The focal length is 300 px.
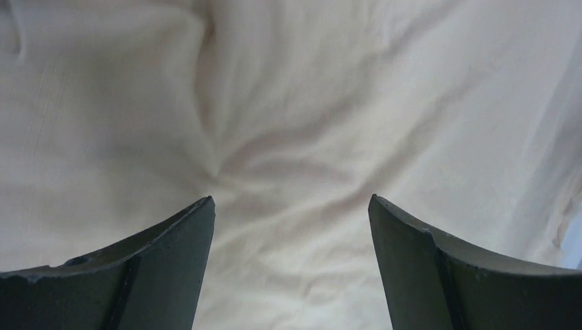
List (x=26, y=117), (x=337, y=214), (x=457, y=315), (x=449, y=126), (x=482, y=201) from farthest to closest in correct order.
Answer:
1. (x=482, y=201)
2. (x=449, y=126)
3. (x=337, y=214)
4. (x=26, y=117)
5. (x=457, y=315)

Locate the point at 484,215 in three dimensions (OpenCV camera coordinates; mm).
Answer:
(199, 52, 312)

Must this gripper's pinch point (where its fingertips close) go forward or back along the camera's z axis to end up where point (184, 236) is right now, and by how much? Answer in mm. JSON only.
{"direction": "back", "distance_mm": 44}

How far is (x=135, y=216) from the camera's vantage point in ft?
0.48

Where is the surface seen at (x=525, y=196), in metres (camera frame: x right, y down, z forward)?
(0.267, 0.035, 0.343)

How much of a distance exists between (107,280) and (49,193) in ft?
0.31

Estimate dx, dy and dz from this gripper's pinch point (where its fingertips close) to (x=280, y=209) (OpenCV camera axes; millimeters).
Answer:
(-8, 8, 37)

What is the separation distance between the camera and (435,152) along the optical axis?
0.784 feet

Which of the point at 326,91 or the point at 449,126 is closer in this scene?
the point at 326,91

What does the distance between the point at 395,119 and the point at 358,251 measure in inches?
4.18

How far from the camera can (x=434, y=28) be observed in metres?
0.20

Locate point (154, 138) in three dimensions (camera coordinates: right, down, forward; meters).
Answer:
(-0.067, -0.013, 0.139)

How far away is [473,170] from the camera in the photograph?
0.27 meters

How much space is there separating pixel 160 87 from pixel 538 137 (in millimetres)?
365

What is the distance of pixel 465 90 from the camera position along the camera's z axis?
23.2 centimetres

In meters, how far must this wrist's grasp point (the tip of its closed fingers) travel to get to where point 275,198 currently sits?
0.03

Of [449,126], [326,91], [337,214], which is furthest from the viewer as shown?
[449,126]

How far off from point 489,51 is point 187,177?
0.788 feet

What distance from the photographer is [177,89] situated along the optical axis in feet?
0.45

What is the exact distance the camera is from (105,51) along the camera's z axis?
0.393 ft

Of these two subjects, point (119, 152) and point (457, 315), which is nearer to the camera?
point (457, 315)

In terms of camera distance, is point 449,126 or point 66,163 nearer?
point 66,163

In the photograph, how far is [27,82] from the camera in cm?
11.2

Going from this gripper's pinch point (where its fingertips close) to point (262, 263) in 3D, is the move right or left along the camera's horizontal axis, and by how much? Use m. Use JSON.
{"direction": "left", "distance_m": 0.020}

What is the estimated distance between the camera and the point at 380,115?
19.9cm

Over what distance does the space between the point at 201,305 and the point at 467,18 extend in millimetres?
262

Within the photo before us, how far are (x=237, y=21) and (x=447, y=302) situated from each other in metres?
0.14
